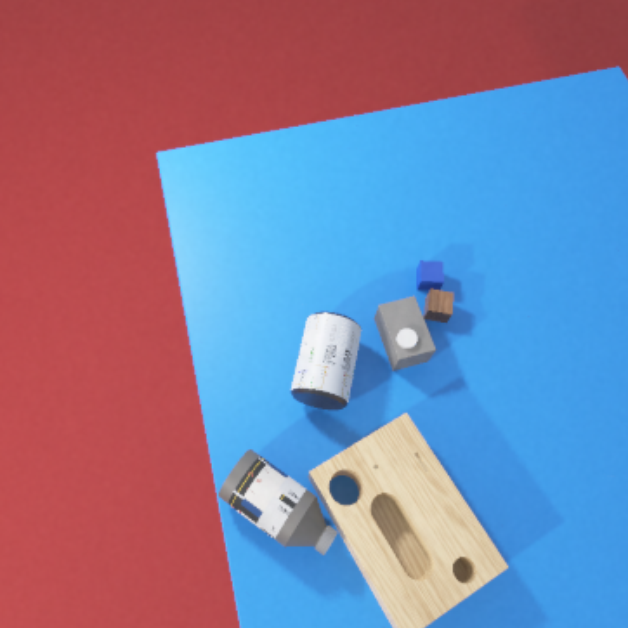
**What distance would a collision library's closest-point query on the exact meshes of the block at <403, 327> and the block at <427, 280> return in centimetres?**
approximately 3 cm

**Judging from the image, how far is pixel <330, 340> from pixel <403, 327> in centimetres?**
approximately 11 cm

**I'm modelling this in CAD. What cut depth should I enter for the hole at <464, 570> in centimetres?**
approximately 4 cm

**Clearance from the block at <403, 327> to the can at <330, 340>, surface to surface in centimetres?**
approximately 3 cm

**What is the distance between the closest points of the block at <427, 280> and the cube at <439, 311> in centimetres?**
approximately 1 cm

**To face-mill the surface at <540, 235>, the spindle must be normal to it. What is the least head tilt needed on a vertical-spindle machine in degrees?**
approximately 0°

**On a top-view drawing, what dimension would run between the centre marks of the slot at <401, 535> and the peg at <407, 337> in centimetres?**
approximately 24 cm

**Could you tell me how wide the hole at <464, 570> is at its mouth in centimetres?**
approximately 3 cm

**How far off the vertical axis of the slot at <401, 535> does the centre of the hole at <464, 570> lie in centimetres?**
approximately 8 cm

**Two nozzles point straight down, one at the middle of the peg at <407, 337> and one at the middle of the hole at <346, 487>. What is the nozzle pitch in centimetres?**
approximately 20 cm

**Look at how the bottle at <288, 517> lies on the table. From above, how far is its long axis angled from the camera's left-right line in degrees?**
approximately 34°

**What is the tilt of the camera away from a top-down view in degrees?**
approximately 22°

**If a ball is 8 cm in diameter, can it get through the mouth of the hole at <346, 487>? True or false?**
false

